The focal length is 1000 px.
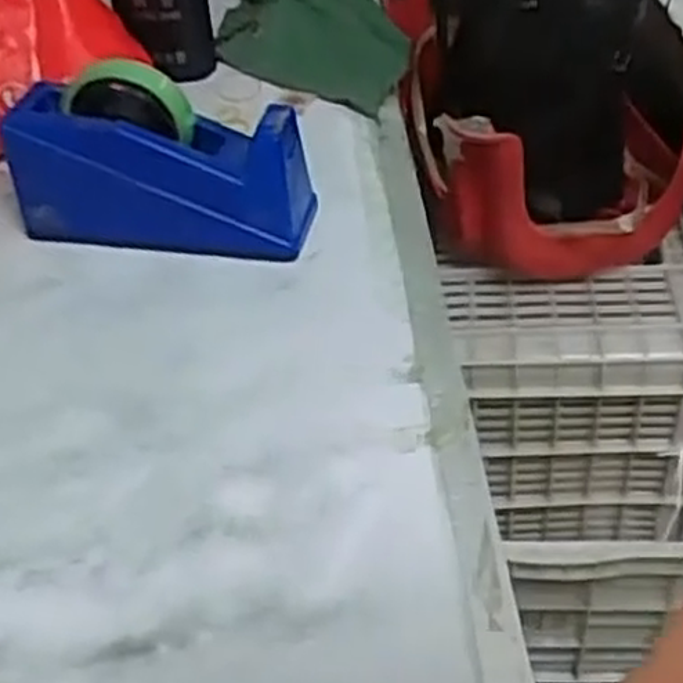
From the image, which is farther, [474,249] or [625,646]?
[625,646]

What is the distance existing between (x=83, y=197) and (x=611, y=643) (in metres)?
0.743

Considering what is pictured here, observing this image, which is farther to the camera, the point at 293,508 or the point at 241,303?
the point at 241,303

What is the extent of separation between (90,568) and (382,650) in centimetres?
16.1

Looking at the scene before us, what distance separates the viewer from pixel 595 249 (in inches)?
34.65

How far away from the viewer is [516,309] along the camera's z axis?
90.8cm

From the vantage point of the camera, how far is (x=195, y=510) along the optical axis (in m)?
0.574

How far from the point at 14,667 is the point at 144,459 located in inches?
5.26

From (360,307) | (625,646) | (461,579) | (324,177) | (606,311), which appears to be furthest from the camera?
(625,646)

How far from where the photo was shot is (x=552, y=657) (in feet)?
3.710

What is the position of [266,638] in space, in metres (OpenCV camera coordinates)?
(-0.035, 0.147, 0.516)

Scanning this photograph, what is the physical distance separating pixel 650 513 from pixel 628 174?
342mm

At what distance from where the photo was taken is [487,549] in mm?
541

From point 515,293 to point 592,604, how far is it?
0.358 metres

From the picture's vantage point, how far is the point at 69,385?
65.9cm

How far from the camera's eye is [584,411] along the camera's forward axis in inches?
35.05

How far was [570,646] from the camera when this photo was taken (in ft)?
3.612

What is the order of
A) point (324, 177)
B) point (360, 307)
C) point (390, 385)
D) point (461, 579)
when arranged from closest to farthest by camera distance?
point (461, 579), point (390, 385), point (360, 307), point (324, 177)

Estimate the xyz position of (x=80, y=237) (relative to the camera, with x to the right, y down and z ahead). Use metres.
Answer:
(-0.186, -0.077, 0.763)

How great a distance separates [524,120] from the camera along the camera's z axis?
927mm

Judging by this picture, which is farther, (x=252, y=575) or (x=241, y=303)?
(x=241, y=303)

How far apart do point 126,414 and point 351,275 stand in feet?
0.611

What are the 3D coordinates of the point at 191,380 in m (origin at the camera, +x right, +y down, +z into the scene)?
(-0.091, 0.024, 0.647)
